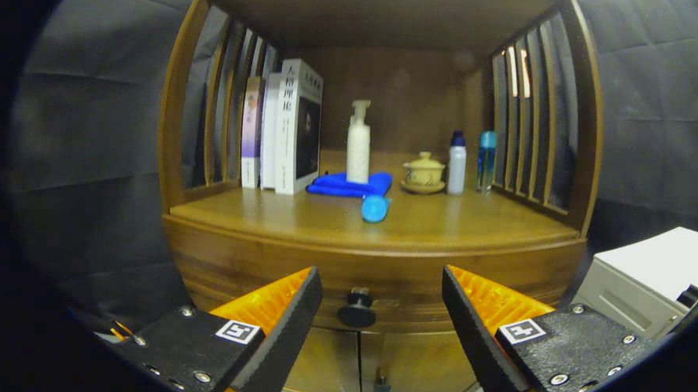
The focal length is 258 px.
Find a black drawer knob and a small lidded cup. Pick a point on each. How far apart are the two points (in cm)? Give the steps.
Black drawer knob: at (356, 309), depth ~ 19.2 cm
Small lidded cup: at (425, 172), depth ~ 47.5 cm
Gap across the image ~ 16.6 cm
Depth gap = 47.5 - 19.2 = 28.3 cm
Distance = sqrt(gap across the image**2 + depth gap**2) = sqrt(16.6**2 + 28.3**2) = 32.8 cm
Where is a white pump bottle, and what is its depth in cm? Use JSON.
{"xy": [358, 145], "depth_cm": 48.8}
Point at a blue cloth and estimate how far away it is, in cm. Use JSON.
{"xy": [343, 184], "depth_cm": 45.0}
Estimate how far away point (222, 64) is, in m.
0.345
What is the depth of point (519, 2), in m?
0.280
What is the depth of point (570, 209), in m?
0.266
